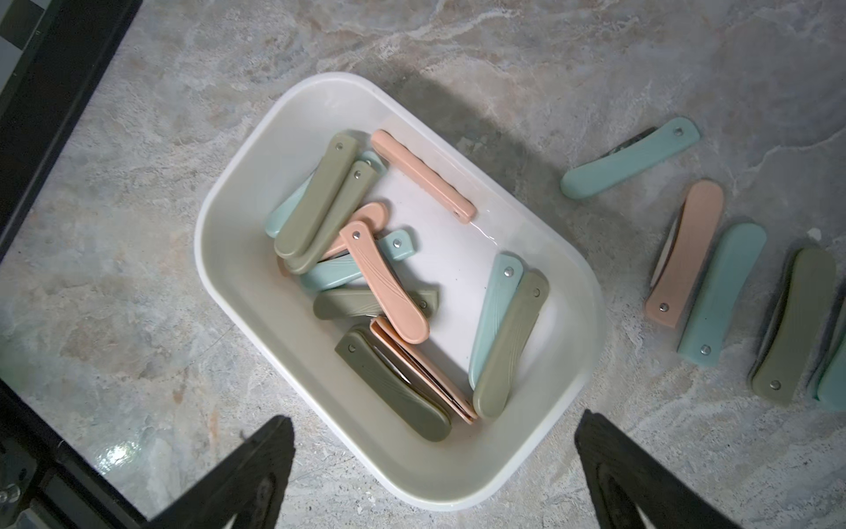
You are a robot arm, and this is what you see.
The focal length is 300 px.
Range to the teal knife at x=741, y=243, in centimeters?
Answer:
20.4cm
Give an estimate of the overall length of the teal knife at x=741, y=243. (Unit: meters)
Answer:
0.098m
